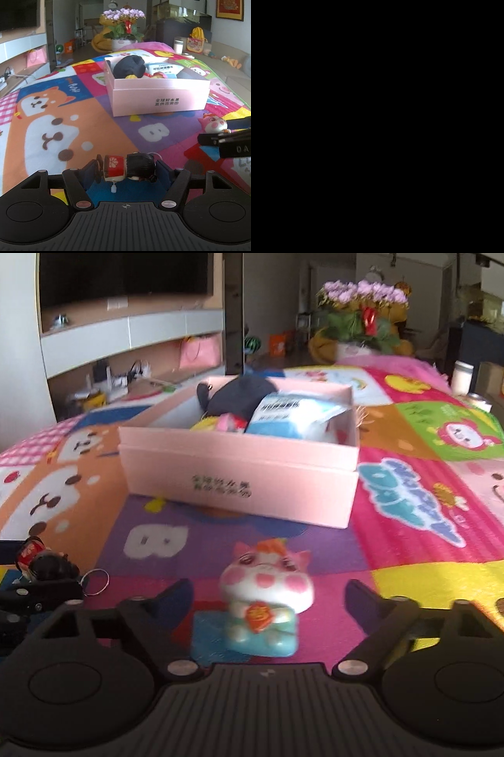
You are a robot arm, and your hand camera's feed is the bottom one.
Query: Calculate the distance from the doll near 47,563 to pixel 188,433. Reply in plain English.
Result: The doll near 47,563 and pixel 188,433 are 14.0 cm apart.
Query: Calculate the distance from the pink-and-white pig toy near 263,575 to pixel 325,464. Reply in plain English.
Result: The pink-and-white pig toy near 263,575 and pixel 325,464 are 9.3 cm apart.
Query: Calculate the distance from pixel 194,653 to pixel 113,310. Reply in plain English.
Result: Pixel 194,653 and pixel 113,310 are 186.4 cm apart.
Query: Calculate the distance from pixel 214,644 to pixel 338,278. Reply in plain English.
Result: Pixel 214,644 and pixel 338,278 are 624.3 cm apart.
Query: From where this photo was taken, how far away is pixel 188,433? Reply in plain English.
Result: The range from the camera to pixel 188,433 is 21.1 cm.
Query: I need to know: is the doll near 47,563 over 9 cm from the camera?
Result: yes
